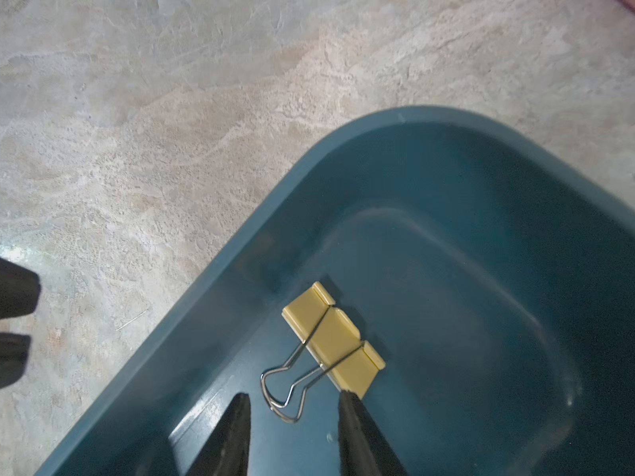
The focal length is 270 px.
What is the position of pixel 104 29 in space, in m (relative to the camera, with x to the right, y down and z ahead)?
(-0.155, -0.141, 0.187)

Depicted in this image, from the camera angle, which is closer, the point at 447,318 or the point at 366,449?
the point at 366,449

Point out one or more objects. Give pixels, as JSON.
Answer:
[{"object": "storage box", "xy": [398, 117]}]

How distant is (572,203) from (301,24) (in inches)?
6.70

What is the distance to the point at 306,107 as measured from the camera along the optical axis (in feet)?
0.546

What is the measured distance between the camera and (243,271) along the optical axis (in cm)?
9.9

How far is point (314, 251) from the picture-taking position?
0.142m

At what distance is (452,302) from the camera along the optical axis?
0.453 feet

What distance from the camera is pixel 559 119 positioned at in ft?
0.510

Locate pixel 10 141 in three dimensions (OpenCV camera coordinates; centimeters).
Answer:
(-22.4, -6.6, 17.8)

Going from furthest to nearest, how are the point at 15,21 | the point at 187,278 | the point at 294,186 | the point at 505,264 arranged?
the point at 15,21 → the point at 187,278 → the point at 505,264 → the point at 294,186

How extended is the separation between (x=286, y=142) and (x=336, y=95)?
0.040 m

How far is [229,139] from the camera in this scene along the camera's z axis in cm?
16.7

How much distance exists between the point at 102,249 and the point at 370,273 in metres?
0.168

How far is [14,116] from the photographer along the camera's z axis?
181mm

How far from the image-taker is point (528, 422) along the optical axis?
0.129m

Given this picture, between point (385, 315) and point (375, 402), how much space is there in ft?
0.132

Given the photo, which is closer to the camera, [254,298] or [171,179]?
[254,298]
